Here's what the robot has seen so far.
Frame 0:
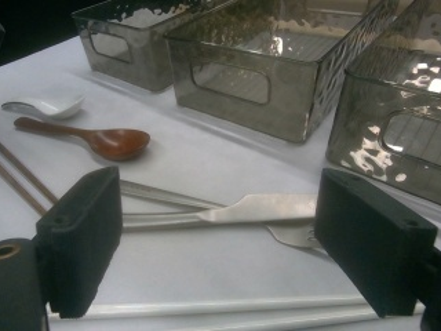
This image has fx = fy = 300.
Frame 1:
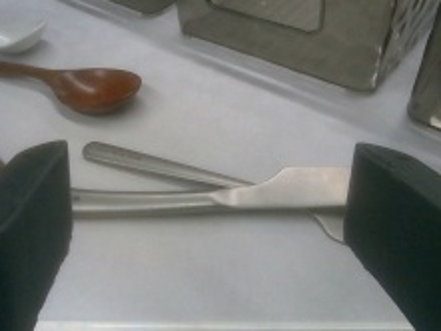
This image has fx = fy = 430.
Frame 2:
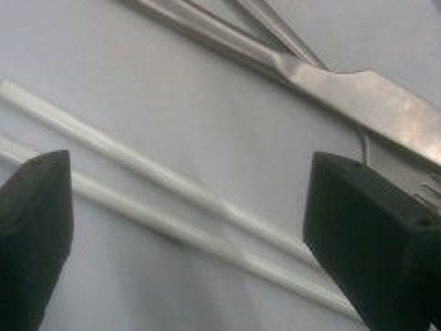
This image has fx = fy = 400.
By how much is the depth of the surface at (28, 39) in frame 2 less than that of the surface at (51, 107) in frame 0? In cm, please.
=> 17.8 cm
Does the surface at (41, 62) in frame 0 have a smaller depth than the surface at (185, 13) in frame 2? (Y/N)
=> N
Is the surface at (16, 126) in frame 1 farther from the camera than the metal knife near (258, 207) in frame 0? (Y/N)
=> Y
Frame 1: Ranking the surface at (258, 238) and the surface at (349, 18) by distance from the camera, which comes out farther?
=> The surface at (349, 18)
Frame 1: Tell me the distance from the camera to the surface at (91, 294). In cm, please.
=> About 18.6 cm
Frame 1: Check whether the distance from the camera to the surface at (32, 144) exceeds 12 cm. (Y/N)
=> Y
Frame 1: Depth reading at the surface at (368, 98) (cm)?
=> About 26.2 cm
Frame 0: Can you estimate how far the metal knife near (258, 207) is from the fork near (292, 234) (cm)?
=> About 2.8 cm
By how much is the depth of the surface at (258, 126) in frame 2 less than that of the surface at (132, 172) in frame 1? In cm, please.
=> 7.0 cm
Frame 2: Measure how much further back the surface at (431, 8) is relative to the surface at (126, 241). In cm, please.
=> About 5.9 cm
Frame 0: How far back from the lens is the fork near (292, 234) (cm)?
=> About 20.3 cm
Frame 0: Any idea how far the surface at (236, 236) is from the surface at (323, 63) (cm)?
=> About 14.1 cm
